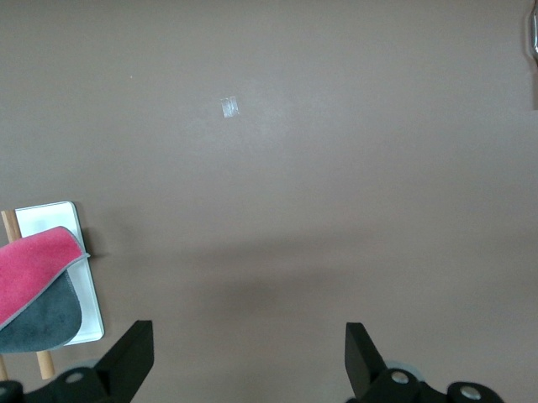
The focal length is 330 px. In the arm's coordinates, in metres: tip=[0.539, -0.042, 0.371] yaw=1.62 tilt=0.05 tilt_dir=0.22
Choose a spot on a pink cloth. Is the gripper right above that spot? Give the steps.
Pink cloth: at (32, 260)
Going straight down, the gripper lands at: (263, 211)
Gap right in the picture ≈ -0.313 m
Gap up in the picture ≈ -0.044 m
Picture right, in the arm's axes = (cos(yaw), sin(yaw)) = (cos(1.62), sin(1.62)) = (-0.049, 0.999)
Picture up, in the arm's axes = (-sin(yaw), cos(yaw)) = (-0.999, -0.049)
Move = gap right × picture right + gap up × picture up = -0.313 × (-0.049, 0.999) + (-0.044) × (-0.999, -0.049) = (0.059, -0.311) m
New position = tip + move = (0.539, -0.042) + (0.059, -0.311) = (0.598, -0.353) m
Distance to move = √(0.059² + (-0.311)²) = 0.317 m
Lined up (within 0.02 m)? 0.317 ≥ 0.02, so no
